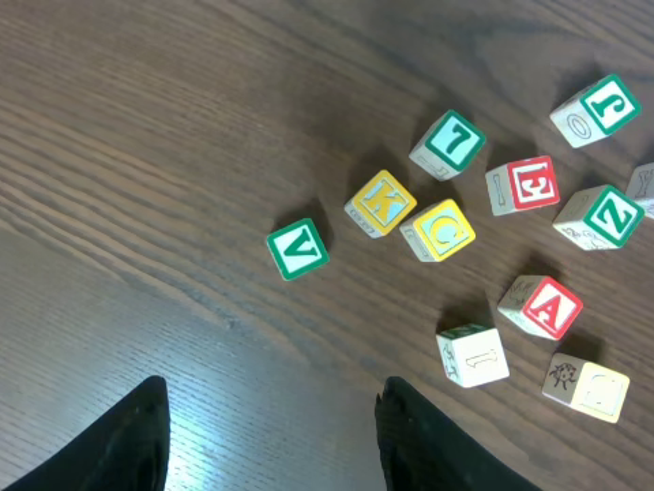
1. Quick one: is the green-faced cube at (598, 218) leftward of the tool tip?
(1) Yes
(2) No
(2) No
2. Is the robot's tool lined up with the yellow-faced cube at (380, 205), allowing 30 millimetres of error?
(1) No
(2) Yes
(1) No
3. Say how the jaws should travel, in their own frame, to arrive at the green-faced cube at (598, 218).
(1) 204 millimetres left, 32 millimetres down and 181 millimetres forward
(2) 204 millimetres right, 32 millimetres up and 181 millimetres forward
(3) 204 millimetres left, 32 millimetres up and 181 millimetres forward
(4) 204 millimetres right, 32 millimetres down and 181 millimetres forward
(4) 204 millimetres right, 32 millimetres down and 181 millimetres forward
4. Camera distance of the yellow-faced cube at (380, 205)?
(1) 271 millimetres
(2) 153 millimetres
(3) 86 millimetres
(1) 271 millimetres
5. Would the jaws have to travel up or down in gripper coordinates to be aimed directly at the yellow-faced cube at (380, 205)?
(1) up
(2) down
(2) down
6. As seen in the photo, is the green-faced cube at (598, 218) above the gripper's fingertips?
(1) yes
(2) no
(1) yes
